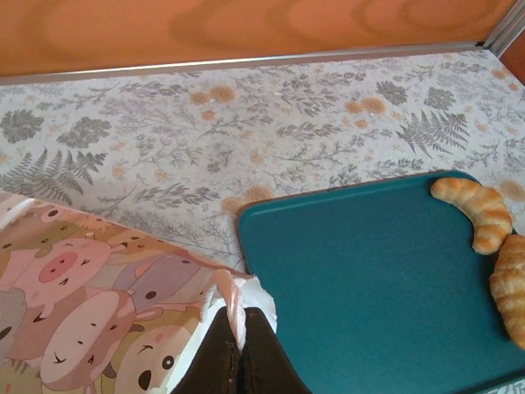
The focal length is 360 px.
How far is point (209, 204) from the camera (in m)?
0.469
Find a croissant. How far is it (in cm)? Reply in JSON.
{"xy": [476, 201], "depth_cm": 47.8}
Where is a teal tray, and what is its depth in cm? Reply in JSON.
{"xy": [391, 330], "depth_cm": 40.4}
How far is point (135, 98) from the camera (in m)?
0.553
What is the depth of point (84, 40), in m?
0.556
